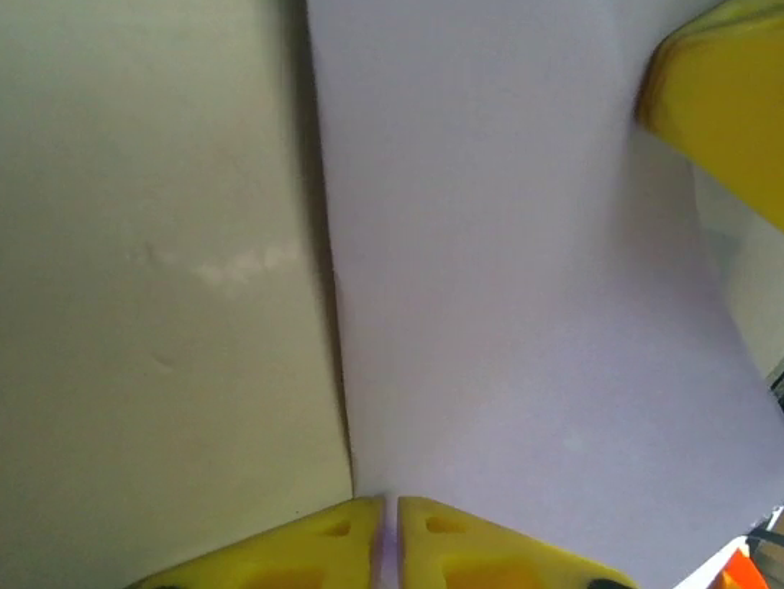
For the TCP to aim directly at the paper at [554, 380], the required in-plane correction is 3.5 cm to the right and 1.0 cm up.
